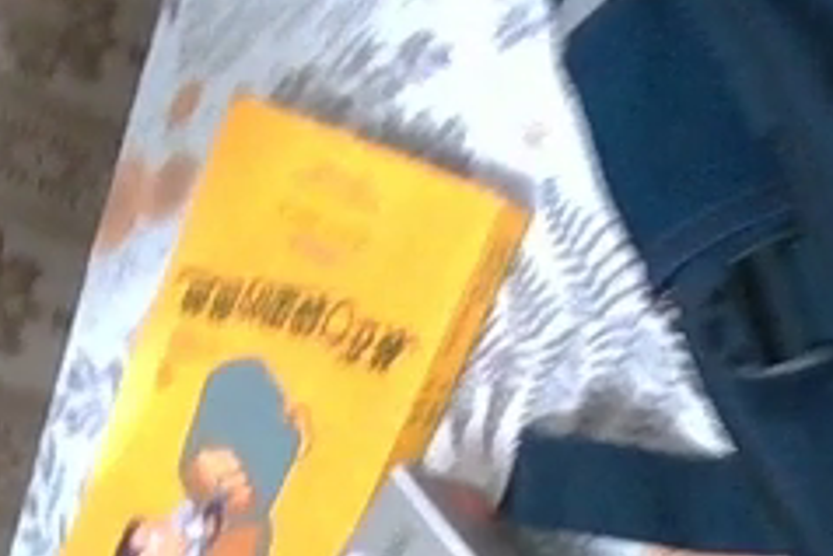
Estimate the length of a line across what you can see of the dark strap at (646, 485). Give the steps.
Physical span ~ 2.3 cm
Endpoints: (640, 541), (650, 451)
Span in pixels = sqrt((650 - 640)**2 + (541 - 451)**2) = 91 px
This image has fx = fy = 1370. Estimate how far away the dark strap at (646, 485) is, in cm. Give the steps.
Depth = focal length * physical span / span in pixels = 1370 * 2.3 / 91 = 34.6 cm
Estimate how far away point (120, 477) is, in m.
0.497
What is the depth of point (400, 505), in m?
0.366
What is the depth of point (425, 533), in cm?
35.7
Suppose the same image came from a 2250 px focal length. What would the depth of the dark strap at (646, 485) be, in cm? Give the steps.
Depth = focal length * physical span / span in pixels = 2250 * 2.3 / 91 = 56.9 cm
